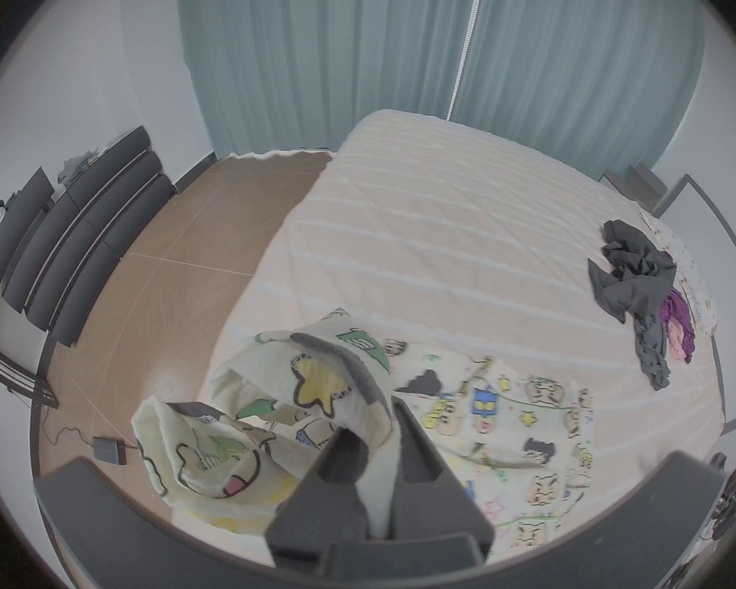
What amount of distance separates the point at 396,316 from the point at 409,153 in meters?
0.509

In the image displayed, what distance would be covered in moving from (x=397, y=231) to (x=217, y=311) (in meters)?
0.748

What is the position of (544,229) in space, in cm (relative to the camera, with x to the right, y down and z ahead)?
(42.7, -15.7, 41.3)

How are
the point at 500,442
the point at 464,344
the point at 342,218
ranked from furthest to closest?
the point at 342,218
the point at 464,344
the point at 500,442

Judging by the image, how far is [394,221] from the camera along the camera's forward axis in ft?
1.269

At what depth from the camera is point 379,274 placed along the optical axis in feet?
1.064

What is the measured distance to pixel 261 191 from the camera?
3.653ft

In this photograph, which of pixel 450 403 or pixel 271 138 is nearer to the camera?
pixel 450 403

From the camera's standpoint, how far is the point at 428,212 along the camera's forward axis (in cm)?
40.4

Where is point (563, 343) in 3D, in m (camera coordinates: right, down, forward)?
(0.320, 0.084, 0.270)

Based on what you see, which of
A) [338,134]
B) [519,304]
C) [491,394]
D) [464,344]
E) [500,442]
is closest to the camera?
[500,442]

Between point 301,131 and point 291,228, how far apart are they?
134.7 cm

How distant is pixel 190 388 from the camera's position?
0.585 meters

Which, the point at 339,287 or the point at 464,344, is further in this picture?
the point at 339,287

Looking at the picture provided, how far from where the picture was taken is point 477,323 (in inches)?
11.31

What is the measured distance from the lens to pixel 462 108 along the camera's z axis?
34.83 inches

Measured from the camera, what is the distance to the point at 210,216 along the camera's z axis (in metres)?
1.001

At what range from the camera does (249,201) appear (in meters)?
1.067

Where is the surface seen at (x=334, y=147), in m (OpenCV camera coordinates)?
(-0.238, -1.011, 1.299)

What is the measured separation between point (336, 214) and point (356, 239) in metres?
0.076

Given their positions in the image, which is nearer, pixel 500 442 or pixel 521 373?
pixel 500 442

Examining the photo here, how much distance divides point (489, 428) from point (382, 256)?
0.919 feet

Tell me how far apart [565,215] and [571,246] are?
14.9 centimetres
